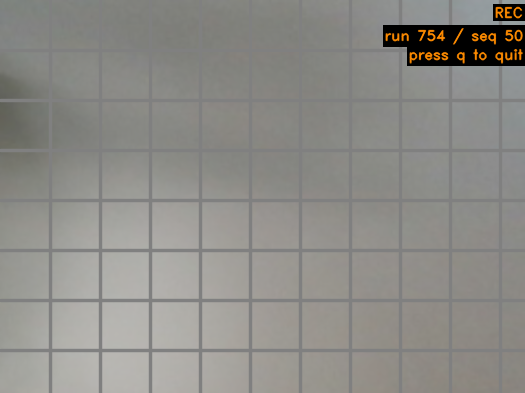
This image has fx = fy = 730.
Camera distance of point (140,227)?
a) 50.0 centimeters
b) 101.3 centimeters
a
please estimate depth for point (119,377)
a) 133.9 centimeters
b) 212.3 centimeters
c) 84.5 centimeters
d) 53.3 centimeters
d
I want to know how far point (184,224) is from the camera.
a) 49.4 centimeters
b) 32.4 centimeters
a
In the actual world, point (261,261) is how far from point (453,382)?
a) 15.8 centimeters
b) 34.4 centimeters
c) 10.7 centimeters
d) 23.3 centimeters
a
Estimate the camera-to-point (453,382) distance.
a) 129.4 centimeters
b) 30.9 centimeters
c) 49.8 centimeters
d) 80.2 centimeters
c
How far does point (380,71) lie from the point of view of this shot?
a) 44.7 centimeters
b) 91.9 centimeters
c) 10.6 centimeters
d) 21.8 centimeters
a
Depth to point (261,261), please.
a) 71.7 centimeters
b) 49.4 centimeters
b
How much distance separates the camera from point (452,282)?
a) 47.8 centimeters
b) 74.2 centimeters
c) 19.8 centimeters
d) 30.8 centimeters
a
